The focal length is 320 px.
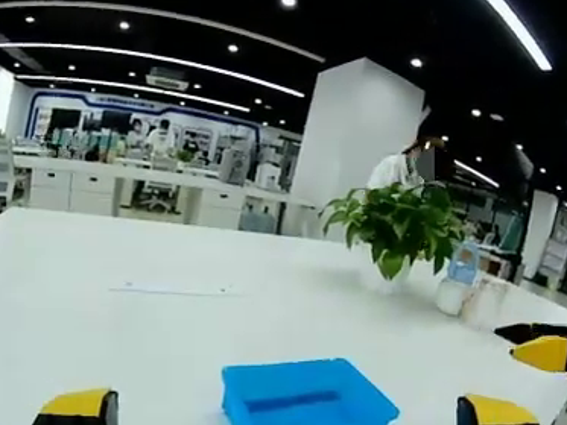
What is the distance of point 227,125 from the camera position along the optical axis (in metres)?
5.672

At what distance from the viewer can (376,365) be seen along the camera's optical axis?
0.464m

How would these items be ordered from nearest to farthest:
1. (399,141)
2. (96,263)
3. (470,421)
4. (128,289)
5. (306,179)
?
(470,421) → (128,289) → (96,263) → (399,141) → (306,179)

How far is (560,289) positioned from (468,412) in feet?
20.494

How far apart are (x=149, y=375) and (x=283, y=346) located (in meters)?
0.221

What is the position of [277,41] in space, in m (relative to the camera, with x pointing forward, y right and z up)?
(3.556, -0.085, 2.122)

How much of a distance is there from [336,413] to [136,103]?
6007mm

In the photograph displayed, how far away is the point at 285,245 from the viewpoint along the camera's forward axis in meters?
1.170

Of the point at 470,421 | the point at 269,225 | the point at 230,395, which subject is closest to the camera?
the point at 470,421

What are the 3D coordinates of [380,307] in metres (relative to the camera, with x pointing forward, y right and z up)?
(0.734, 0.239, -0.231)

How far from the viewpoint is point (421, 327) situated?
653mm

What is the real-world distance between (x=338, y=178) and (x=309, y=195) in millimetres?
510

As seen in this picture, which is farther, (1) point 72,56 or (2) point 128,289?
(1) point 72,56

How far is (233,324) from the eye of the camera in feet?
1.692

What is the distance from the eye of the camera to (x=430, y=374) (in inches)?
17.87

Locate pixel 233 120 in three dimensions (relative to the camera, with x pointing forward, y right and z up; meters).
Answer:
(5.675, -0.920, 1.699)

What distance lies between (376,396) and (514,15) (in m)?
2.277

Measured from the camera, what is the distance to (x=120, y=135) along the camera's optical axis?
16.193ft

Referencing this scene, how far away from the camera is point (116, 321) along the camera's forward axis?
426mm

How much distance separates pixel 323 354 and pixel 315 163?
3.199 metres

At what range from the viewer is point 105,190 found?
232.3cm

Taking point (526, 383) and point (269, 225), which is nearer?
point (526, 383)

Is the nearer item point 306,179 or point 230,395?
point 230,395
